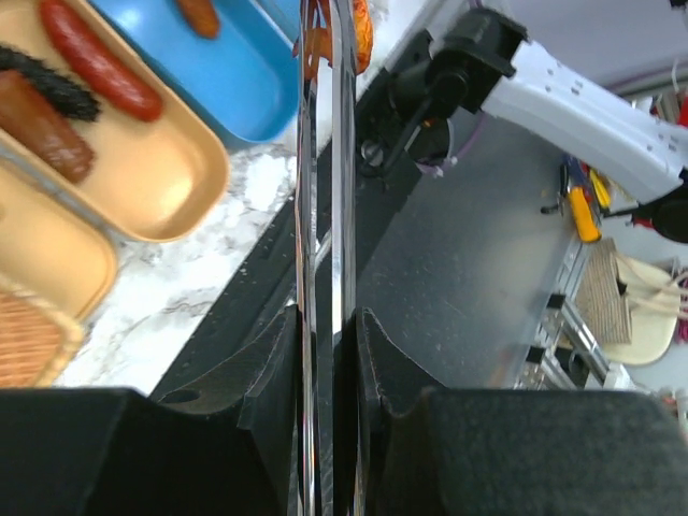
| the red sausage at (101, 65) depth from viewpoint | 0.293 m |
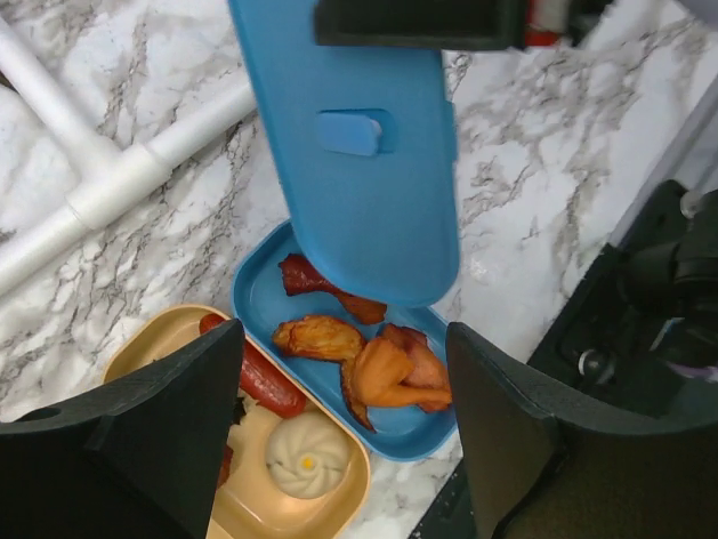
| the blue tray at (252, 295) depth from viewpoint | 0.340 m |
